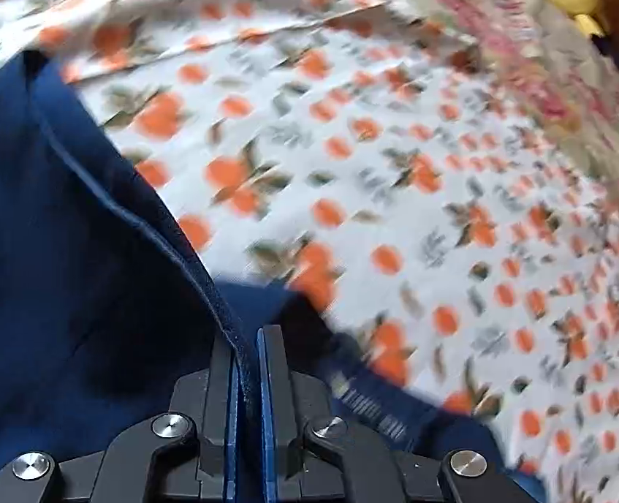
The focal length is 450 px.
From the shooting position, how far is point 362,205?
293mm

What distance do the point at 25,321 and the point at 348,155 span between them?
241 mm

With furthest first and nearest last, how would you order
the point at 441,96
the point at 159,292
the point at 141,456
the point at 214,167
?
1. the point at 441,96
2. the point at 214,167
3. the point at 159,292
4. the point at 141,456

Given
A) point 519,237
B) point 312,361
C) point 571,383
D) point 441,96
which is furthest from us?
point 441,96

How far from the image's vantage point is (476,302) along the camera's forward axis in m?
0.30

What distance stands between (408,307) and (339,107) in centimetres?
17.0

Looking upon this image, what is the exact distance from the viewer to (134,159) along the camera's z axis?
0.755 feet

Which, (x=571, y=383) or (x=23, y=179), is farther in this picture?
(x=571, y=383)

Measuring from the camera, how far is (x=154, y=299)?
0.14 meters

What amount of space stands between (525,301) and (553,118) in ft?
1.44

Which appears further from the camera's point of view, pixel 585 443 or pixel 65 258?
pixel 585 443

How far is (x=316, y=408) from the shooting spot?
0.08 meters

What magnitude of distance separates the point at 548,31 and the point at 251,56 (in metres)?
1.02

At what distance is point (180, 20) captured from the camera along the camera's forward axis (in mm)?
305

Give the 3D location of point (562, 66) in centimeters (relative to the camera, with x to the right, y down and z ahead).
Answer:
(61.1, -41.6, 87.1)

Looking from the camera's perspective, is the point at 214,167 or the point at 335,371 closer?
the point at 335,371

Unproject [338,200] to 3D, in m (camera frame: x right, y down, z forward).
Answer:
(0.018, -0.032, 0.286)

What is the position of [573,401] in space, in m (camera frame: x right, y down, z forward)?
(0.213, 0.120, 0.299)

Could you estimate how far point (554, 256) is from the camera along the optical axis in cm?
38.5

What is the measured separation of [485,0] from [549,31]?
232mm

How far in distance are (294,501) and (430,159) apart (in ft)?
1.11

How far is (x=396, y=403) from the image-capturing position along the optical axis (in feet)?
0.66

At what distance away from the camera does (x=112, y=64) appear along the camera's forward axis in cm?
25.4
